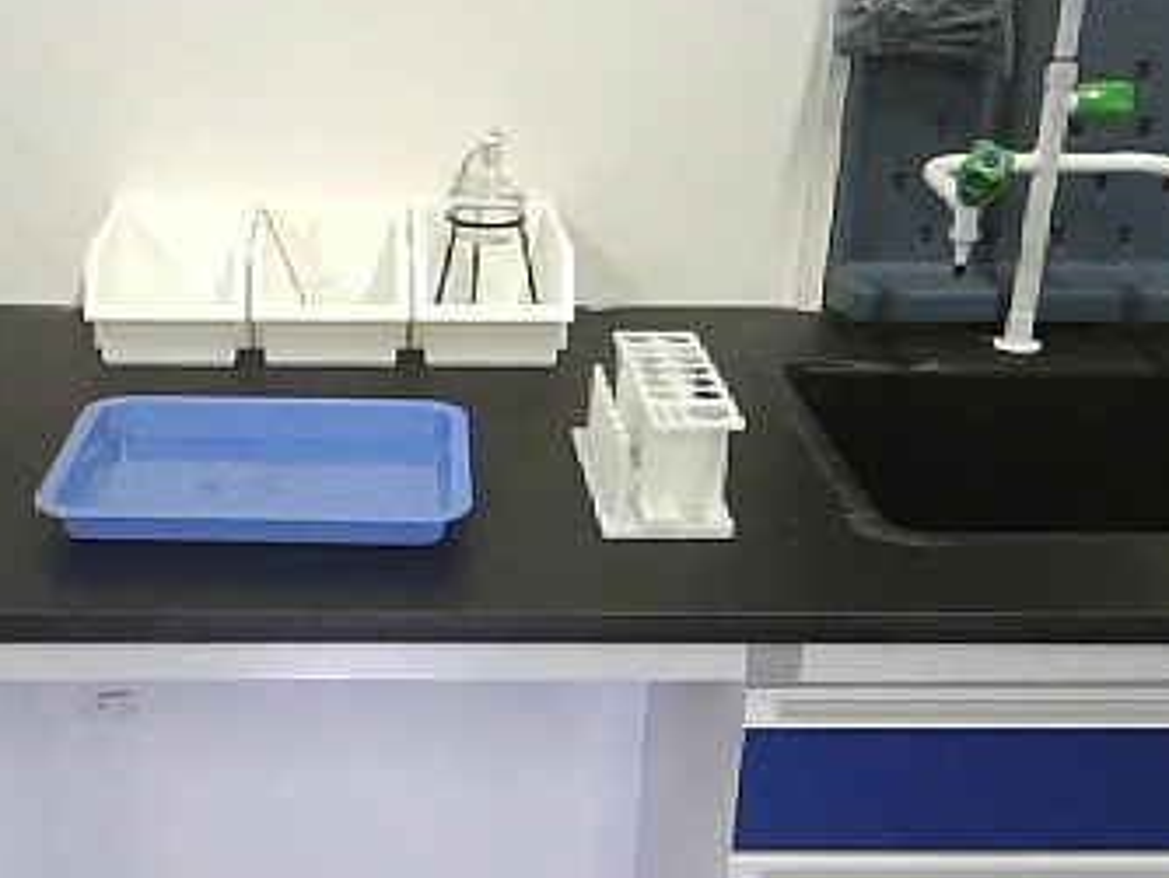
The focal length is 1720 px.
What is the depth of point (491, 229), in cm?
177.2
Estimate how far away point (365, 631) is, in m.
1.211
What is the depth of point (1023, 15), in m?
1.711
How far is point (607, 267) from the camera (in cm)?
182.9
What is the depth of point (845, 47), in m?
1.702
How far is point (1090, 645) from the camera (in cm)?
124.2
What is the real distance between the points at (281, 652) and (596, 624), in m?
0.226
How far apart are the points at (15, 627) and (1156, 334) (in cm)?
122.7
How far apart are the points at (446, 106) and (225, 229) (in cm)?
26.2
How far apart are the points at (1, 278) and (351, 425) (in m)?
0.556
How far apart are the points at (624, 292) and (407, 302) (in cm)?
30.1
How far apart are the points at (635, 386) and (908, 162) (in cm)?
56.4
